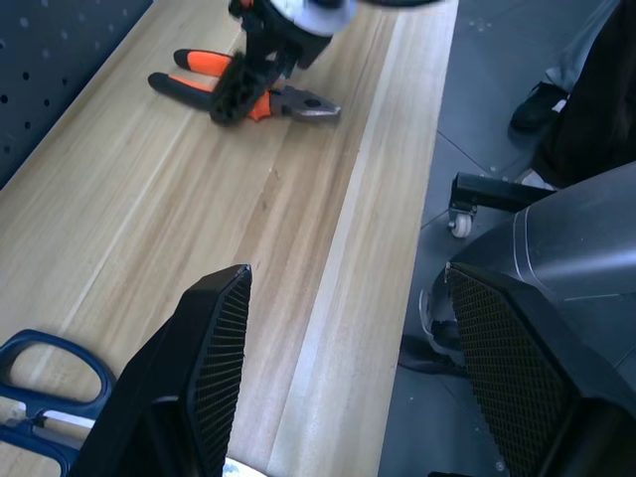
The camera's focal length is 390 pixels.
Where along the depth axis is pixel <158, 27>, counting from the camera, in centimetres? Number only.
35.3
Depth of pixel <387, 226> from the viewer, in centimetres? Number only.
25.9
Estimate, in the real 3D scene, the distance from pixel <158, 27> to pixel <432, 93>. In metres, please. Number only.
0.252
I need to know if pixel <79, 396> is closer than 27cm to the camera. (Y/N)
Y
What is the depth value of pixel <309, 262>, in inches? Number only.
9.7
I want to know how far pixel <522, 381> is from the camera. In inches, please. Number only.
2.7
